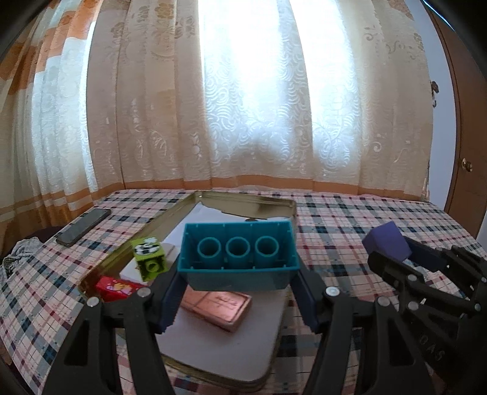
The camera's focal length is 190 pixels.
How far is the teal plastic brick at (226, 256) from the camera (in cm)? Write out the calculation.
Actual size ≈ 6.3 cm
Edges: (178, 258), (297, 255)
Size in pixels = √((297 − 178)² + (258 − 255)²) = 119 px
Depth = focal length × actual size ÷ size in pixels = 190 × 6.3 ÷ 119 = 10.1 cm
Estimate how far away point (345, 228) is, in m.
0.319
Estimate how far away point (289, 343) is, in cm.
13.6
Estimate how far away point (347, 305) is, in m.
0.062
